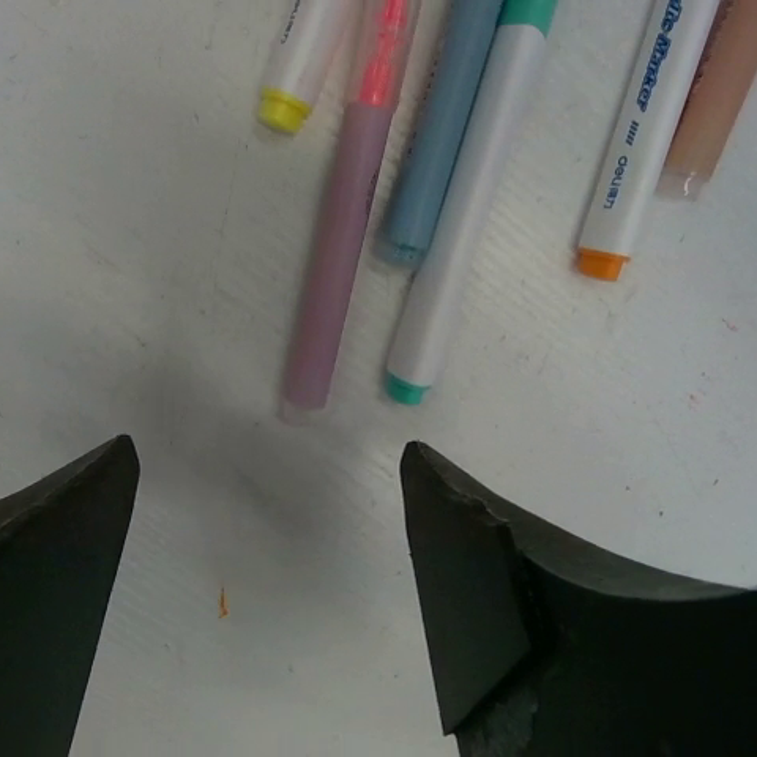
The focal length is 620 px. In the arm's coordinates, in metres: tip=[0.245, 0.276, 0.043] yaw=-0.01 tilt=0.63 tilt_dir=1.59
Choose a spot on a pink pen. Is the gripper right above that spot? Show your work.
Pink pen: at (390, 43)
Going straight down, the gripper lands at: (274, 421)
Gap right in the image ≈ 0.028 m
Gap up in the image ≈ 0.094 m
Image right, in the arm's axes = (cos(yaw), sin(yaw)) = (cos(-0.01), sin(-0.01)) = (1.000, -0.010)
Image up, in the arm's axes = (-sin(yaw), cos(yaw)) = (0.010, 1.000)
Move = gap right × image right + gap up × image up = 0.028 × (1.000, -0.010) + 0.094 × (0.010, 1.000) = (0.029, 0.094) m
Target = tip + move = (0.245, 0.276) + (0.029, 0.094) = (0.274, 0.370) m
Distance to move = √(0.029² + 0.094²) = 0.098 m
Lined up (within 0.02 m)? 0.098 ≥ 0.02, so no
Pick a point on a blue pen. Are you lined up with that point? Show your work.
Blue pen: at (413, 208)
Going straight down, the gripper lands at: (274, 421)
Gap right in the image ≈ 0.035 m
Gap up in the image ≈ 0.058 m
Image right, in the arm's axes = (cos(yaw), sin(yaw)) = (cos(-0.01), sin(-0.01)) = (1.000, -0.010)
Image up, in the arm's axes = (-sin(yaw), cos(yaw)) = (0.010, 1.000)
Move = gap right × image right + gap up × image up = 0.035 × (1.000, -0.010) + 0.058 × (0.010, 1.000) = (0.036, 0.058) m
Target = tip + move = (0.245, 0.276) + (0.036, 0.058) = (0.281, 0.334) m
Distance to move = √(0.036² + 0.058²) = 0.068 m
Lined up (within 0.02 m)? 0.068 ≥ 0.02, so no
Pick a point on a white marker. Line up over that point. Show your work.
White marker: at (677, 32)
Going straight down, the gripper lands at: (274, 421)
Gap right in the image ≈ 0.091 m
Gap up in the image ≈ 0.096 m
Image right, in the arm's axes = (cos(yaw), sin(yaw)) = (cos(-0.01), sin(-0.01)) = (1.000, -0.010)
Image up, in the arm's axes = (-sin(yaw), cos(yaw)) = (0.010, 1.000)
Move = gap right × image right + gap up × image up = 0.091 × (1.000, -0.010) + 0.096 × (0.010, 1.000) = (0.092, 0.095) m
Target = tip + move = (0.245, 0.276) + (0.092, 0.095) = (0.337, 0.371) m
Distance to move = √(0.092² + 0.095²) = 0.132 m
Lined up to begin with (within 0.02 m)? 0.132 ≥ 0.02, so no
